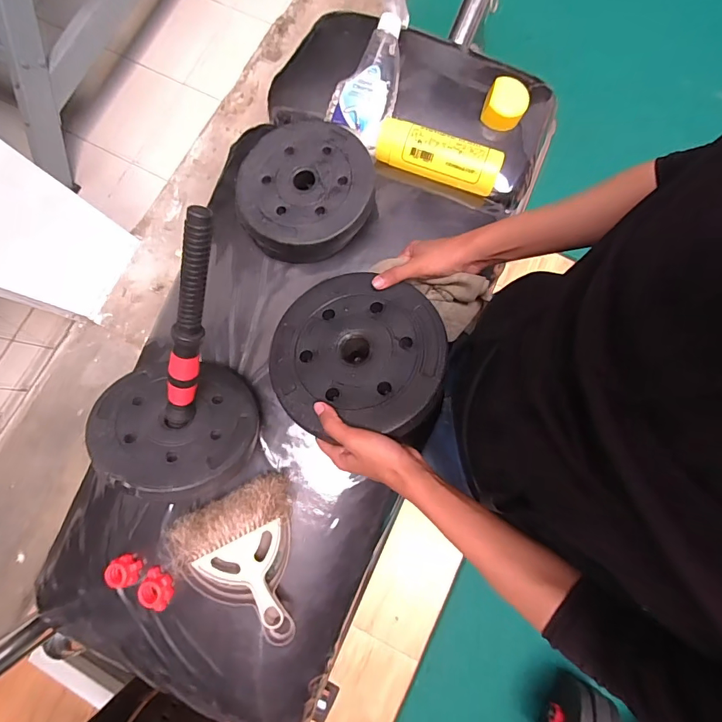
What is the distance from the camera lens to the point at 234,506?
0.532 metres

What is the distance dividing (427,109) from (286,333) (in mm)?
464

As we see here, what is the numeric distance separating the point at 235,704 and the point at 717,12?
2.208 meters

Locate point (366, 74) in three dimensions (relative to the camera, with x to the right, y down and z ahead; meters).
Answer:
(0.008, -0.416, 0.607)

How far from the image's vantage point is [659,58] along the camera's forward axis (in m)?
1.344

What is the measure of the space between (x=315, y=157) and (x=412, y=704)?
4.323 ft

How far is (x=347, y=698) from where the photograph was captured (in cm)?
110.7

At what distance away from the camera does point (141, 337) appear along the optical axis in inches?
48.20

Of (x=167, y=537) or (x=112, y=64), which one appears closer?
(x=167, y=537)

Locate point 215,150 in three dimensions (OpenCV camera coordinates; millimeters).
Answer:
(-453, -654, 1299)

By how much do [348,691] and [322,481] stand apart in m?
0.886

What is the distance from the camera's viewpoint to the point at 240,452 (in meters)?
0.502

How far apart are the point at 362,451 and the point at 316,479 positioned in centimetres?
20.5

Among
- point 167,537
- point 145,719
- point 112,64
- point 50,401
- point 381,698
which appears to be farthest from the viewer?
point 112,64

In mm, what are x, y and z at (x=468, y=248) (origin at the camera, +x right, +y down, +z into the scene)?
(114, -119, 444)

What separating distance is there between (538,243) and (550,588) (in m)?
0.318

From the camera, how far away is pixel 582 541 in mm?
234

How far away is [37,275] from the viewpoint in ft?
3.373

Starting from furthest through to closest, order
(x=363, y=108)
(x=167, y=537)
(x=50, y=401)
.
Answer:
1. (x=50, y=401)
2. (x=363, y=108)
3. (x=167, y=537)

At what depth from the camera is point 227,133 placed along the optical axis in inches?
51.36

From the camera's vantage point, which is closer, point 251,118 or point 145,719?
point 145,719

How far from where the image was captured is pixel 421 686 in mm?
1118

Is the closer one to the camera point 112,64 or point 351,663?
point 351,663
